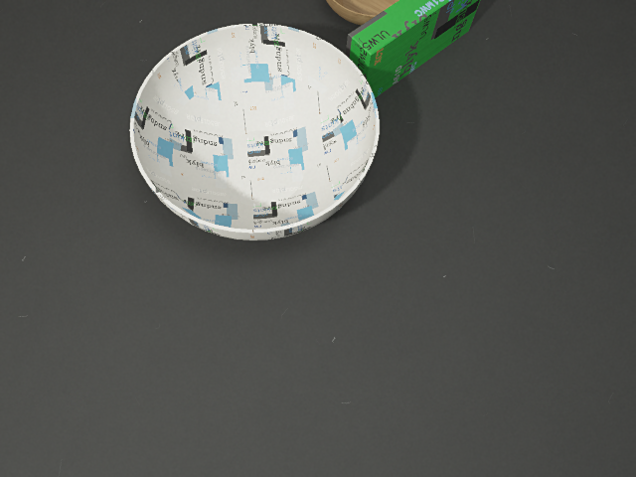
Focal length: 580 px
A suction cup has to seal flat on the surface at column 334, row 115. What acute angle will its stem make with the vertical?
47 degrees
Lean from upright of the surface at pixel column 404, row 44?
0 degrees
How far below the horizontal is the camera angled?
67 degrees
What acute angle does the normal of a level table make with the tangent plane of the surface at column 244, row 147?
90 degrees
